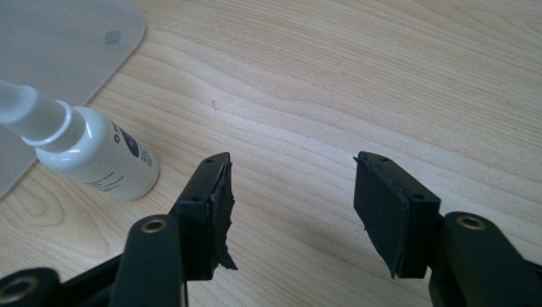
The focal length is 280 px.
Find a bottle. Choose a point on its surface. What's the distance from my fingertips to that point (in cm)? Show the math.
Where the fingertips would meet: pixel (292, 169), depth ~ 11.2 cm
Bottle: pixel (87, 150), depth ~ 11.1 cm
Forward = object depth - fingertip depth = 11.1 - 11.2 = -0.1 cm
Right of the fingertips ~ -8.2 cm
Down from the fingertips ~ -0.8 cm
Total distance = sqrt(forward**2 + right**2 + down**2) = sqrt((-0.1)**2 + (-8.2)**2 + (-0.8)**2) = 8.2 cm
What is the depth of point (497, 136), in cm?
14.4
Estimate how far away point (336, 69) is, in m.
0.173
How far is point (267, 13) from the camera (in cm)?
20.0
